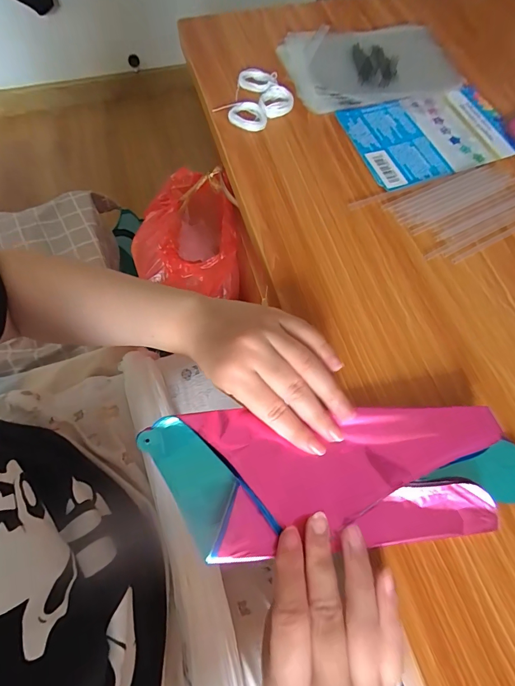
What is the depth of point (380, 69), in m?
0.417
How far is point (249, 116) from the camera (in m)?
0.378
